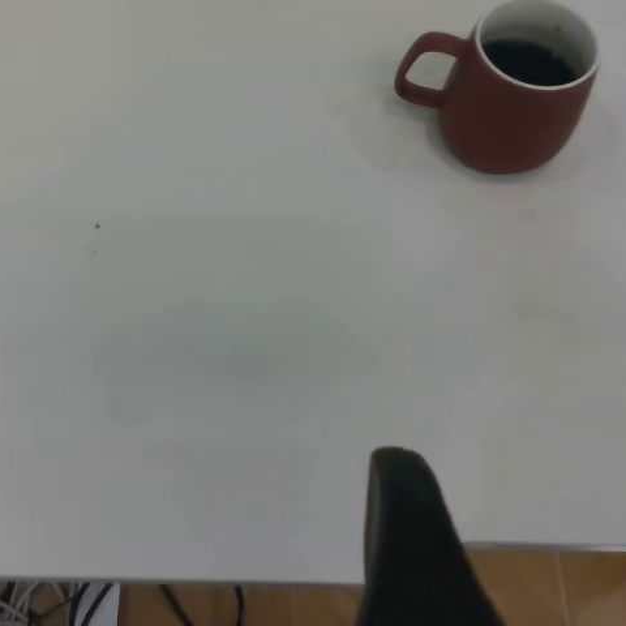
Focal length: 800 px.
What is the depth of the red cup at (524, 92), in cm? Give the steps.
Real size ≈ 9.4 cm
Edges: (469, 35), (568, 137)
Size in pixels = √((568 - 469)² + (137 - 35)²) = 142 px
Distance = focal length · real size / size in pixels = 800 · 9.4 / 142 = 53.0 cm
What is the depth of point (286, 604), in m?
1.159
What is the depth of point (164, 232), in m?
0.531
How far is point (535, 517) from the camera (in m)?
0.454
